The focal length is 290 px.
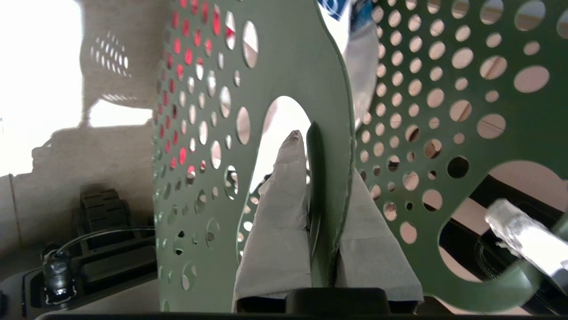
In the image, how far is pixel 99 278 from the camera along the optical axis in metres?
0.351

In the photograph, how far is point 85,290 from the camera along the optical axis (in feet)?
1.128

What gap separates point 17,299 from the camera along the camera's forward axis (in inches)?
12.62

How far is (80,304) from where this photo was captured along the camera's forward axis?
329mm

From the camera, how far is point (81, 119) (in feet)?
1.354

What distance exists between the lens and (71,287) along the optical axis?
1.099 ft

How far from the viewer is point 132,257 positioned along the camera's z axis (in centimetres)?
39.0
